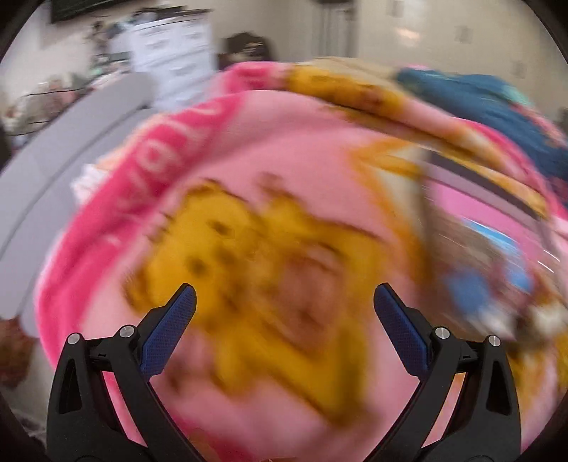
the spot at 367,349 compared to the spot at 388,298, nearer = The spot at 388,298.
distant one of the spot at 156,99, the spot at 168,163 = The spot at 156,99.
depth reading for the spot at 241,51 = 56.5 inches.
farther one between the spot at 258,55 and the spot at 159,137 = The spot at 258,55.
measured distance the spot at 367,349 to the spot at 388,298 = 2.4 inches.
spatial distance the spot at 241,51 to the spot at 258,55 = 6.4 inches.
